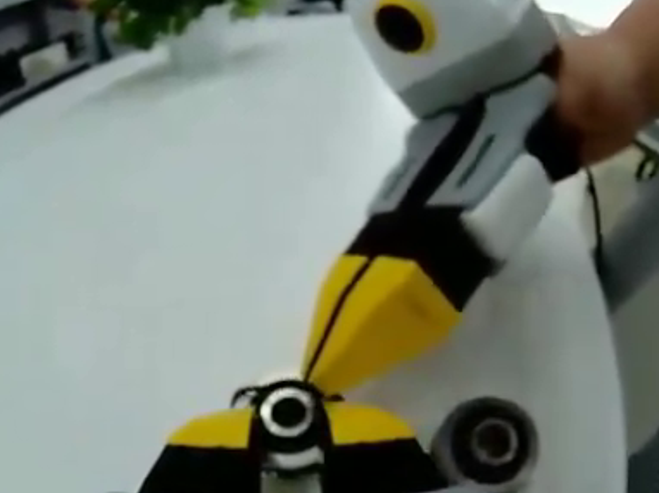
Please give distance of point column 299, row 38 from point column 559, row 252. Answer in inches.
Approximately 34.1 in
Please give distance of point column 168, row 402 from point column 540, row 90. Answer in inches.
Approximately 7.7 in
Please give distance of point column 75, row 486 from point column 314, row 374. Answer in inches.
Approximately 4.7 in
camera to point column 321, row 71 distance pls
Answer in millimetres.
Approximately 549 mm
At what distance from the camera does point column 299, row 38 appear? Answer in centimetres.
Approximately 84.8 cm
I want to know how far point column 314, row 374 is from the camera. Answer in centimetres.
Approximately 10.9 cm
